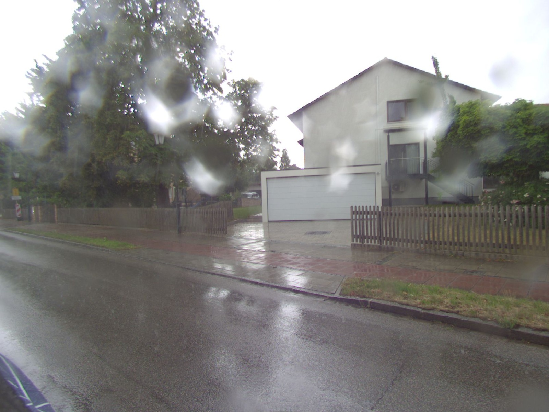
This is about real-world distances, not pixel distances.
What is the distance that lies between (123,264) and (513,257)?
361 inches

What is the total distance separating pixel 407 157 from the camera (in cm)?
2175

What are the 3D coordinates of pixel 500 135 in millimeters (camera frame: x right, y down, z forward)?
(6574, -2002, 9727)

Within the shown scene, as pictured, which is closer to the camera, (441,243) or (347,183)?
(441,243)

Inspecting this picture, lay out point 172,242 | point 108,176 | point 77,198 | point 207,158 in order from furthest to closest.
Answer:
point 77,198 > point 108,176 > point 207,158 > point 172,242

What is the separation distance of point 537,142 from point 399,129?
13.0 metres

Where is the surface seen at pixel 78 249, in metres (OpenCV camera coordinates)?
(-7.00, 1.49, 12.52)

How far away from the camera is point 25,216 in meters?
31.1

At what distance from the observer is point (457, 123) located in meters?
10.7

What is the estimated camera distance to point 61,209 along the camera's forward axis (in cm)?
2574

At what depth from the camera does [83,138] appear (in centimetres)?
2176

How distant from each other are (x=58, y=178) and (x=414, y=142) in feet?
81.1

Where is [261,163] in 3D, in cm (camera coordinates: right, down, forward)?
(-75, -239, 1995)

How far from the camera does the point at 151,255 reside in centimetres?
1020

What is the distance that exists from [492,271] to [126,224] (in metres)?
16.7

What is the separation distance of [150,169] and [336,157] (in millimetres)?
11597

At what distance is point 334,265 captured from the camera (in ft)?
55.3

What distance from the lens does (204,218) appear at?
13754mm

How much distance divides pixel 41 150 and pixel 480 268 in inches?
967

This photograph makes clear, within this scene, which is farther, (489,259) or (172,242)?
(172,242)

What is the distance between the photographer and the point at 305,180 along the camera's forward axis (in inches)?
680

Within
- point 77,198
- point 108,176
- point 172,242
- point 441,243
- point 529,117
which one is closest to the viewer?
point 441,243

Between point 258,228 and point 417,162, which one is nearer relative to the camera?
point 258,228
